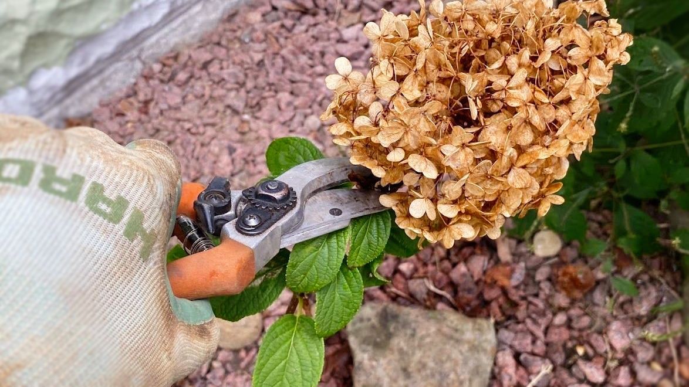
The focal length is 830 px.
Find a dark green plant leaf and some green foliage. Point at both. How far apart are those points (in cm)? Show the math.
Dark green plant leaf: pixel (254, 292), depth: about 51.0 cm
Green foliage: pixel (338, 301), depth: about 49.3 cm
Gap across the image: about 5.2 cm
Depth gap = 51.0 - 49.3 = 1.7 cm
Straight-line distance = sqrt(gap across the image^2 + depth gap^2) = sqrt(5.2^2 + 1.7^2) = 5.5 cm
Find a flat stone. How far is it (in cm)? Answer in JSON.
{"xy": [240, 332], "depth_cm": 68.9}
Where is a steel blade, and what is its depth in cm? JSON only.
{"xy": [332, 213], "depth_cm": 46.3}
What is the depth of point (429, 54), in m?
0.41
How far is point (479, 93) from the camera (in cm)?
41.0
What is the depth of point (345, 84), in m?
0.43
